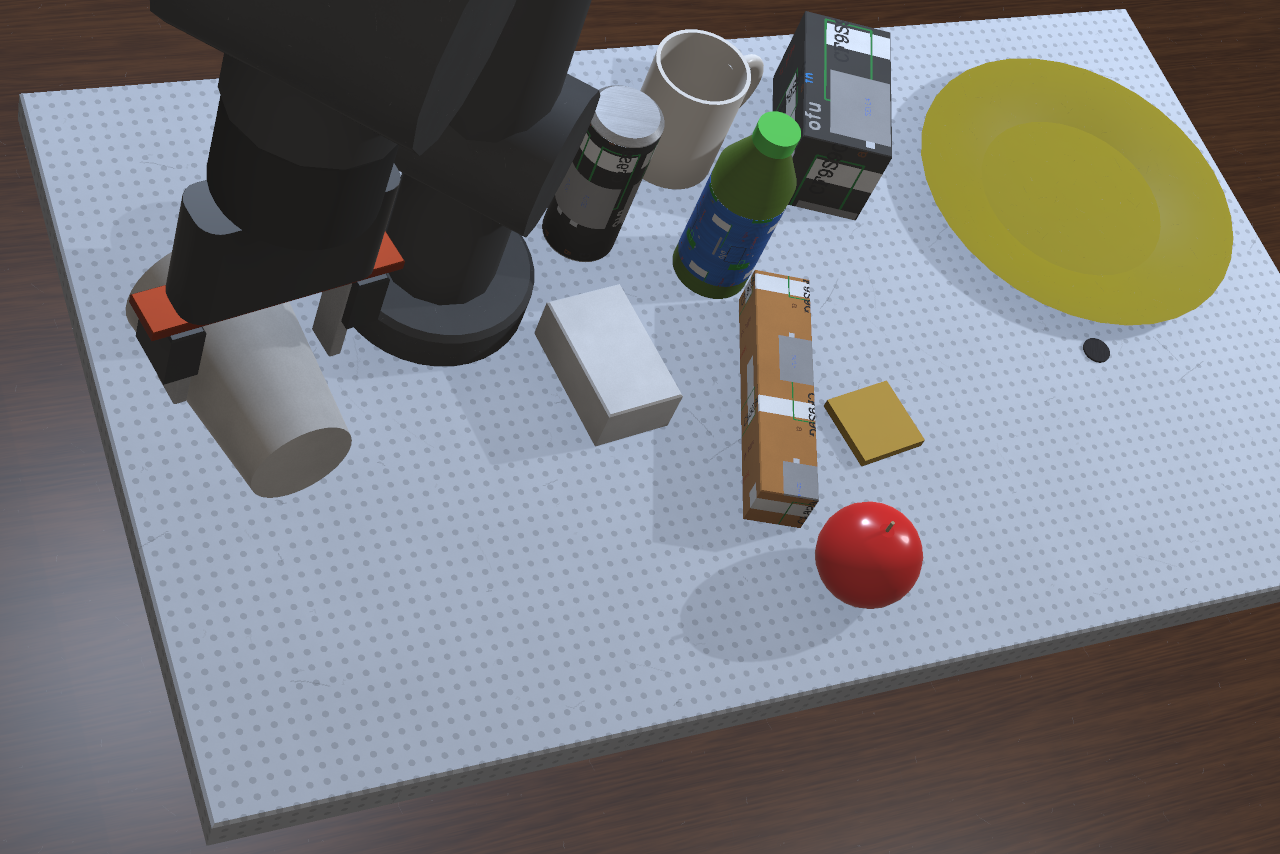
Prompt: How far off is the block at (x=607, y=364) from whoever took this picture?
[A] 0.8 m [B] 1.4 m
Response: B

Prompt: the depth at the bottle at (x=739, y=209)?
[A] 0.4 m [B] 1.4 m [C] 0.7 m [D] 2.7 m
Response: B

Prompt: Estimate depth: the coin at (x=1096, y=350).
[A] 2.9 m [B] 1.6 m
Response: B

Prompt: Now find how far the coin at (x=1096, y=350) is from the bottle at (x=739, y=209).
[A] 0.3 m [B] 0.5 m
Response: A

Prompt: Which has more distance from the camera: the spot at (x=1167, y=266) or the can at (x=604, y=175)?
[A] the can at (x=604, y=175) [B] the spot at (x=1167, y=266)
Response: B

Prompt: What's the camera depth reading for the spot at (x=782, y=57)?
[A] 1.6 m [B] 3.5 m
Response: A

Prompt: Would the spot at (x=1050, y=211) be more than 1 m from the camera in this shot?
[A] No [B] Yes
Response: B

